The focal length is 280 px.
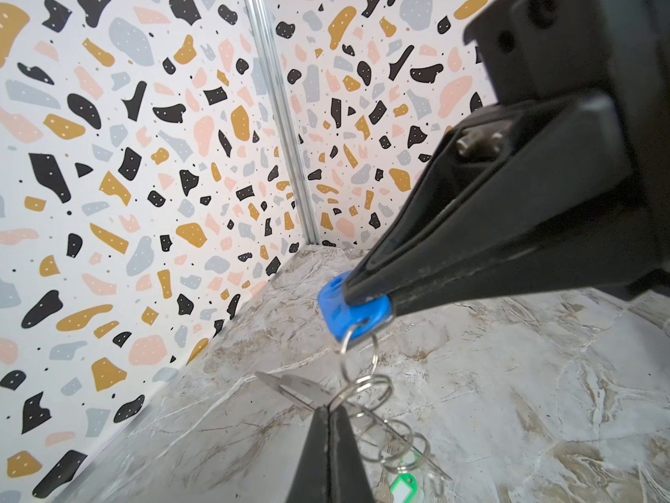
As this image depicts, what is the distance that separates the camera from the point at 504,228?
7.6 cm

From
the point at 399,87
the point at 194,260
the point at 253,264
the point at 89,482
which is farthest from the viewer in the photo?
the point at 253,264

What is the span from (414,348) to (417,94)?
0.459 metres

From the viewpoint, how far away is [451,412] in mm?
358

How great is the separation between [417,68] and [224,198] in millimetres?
455

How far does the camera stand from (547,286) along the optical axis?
80 mm

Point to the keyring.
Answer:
(350, 391)

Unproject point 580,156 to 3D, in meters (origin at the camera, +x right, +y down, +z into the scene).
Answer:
(0.056, -0.020, 0.067)

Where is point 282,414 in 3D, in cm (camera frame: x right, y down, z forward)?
(-7.6, 22.1, 39.5)

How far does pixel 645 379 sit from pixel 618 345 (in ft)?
0.170

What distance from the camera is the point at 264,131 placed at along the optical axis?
68.5cm

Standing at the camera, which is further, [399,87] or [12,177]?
[399,87]

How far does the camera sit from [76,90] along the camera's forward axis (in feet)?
1.234

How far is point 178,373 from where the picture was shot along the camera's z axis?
1.669 feet

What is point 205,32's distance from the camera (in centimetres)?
53.6

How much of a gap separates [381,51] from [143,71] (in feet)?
1.400

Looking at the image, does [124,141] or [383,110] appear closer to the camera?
[124,141]

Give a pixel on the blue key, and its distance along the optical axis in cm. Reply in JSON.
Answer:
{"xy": [339, 313], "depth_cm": 9.7}

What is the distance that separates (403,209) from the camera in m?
0.114
